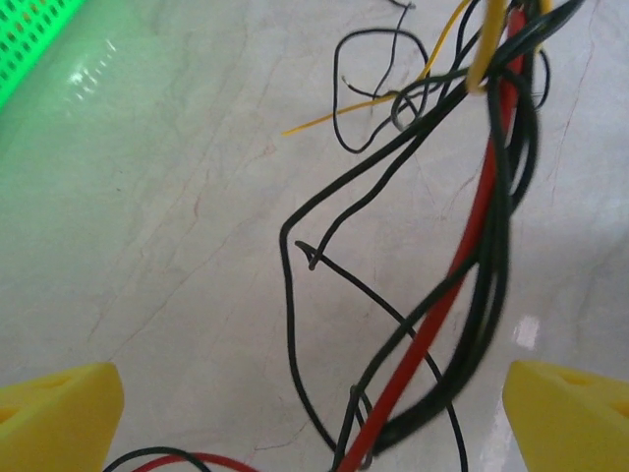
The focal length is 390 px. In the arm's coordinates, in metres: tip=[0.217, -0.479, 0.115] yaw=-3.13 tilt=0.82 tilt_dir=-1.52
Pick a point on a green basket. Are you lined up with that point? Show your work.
Green basket: at (31, 24)
Where the gripper would land if lowered straight down: (320, 384)
Gap right in the image ≈ -0.163 m
Gap up in the image ≈ 0.195 m
Image right, in the arm's axes = (cos(yaw), sin(yaw)) = (cos(-3.13), sin(-3.13)) = (-1.000, -0.012)
Image up, in the arm's axes = (-sin(yaw), cos(yaw)) = (0.012, -1.000)
Move = gap right × image right + gap up × image up = -0.163 × (-1.000, -0.012) + 0.195 × (0.012, -1.000) = (0.165, -0.193) m
New position = tip + move = (0.217, -0.479) + (0.165, -0.193) = (0.382, -0.672) m
Distance to move = √(0.165² + (-0.193)²) = 0.254 m
Lined up (within 0.02 m)? 0.254 ≥ 0.02, so no
